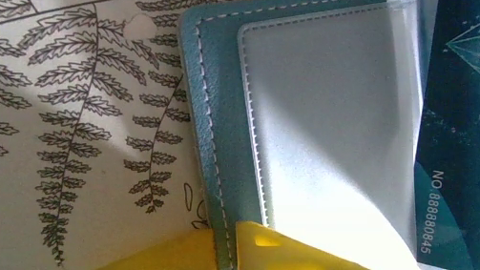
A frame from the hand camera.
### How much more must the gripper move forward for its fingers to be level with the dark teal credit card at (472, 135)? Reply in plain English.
It's 22 millimeters.

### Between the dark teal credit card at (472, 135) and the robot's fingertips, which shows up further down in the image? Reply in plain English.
The robot's fingertips are further down in the image.

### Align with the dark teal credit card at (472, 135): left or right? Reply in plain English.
Easy: right.

